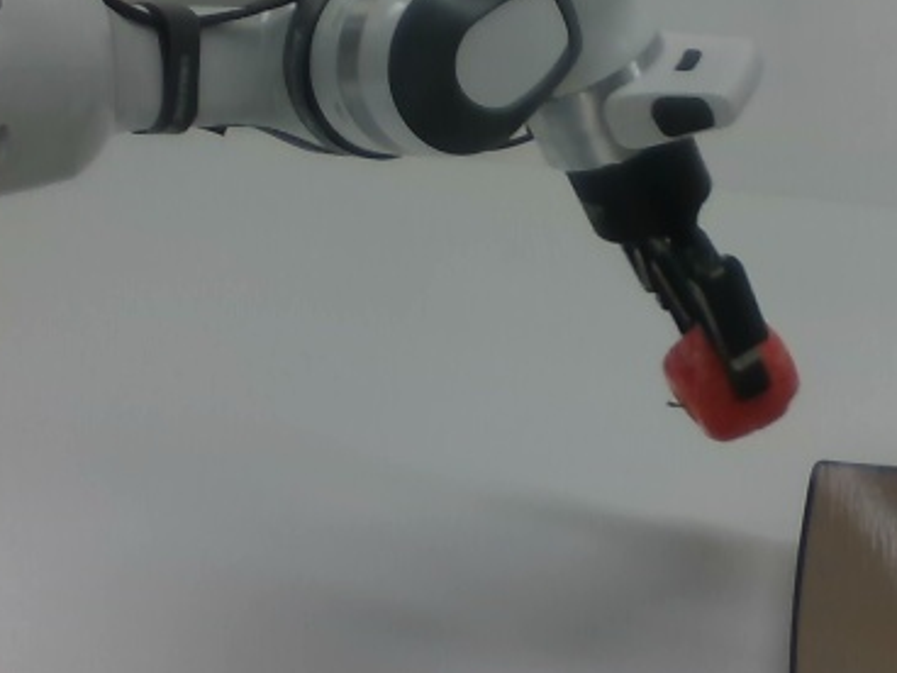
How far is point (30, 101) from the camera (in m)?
0.575
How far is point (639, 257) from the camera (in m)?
0.871
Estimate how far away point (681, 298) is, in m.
0.847
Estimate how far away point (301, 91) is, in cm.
76.8
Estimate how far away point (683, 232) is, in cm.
82.3
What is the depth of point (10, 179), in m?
0.593
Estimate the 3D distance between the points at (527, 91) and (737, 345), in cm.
21.0
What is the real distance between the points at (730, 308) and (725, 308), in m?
0.004
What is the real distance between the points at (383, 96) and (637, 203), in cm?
17.6
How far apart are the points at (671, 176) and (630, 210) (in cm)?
2.9
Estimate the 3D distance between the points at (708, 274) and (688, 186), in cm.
5.0
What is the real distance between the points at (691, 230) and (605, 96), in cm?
9.9
